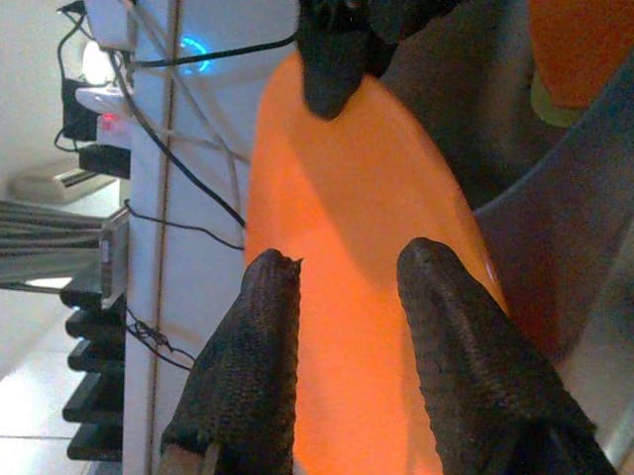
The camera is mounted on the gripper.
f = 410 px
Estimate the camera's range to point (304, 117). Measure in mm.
207 mm.
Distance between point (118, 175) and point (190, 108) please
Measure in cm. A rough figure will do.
16 cm.
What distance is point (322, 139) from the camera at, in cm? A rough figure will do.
20 cm.
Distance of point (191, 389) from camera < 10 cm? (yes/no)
Yes.
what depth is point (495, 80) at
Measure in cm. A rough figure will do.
42 cm.
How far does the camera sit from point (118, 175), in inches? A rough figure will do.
22 in.
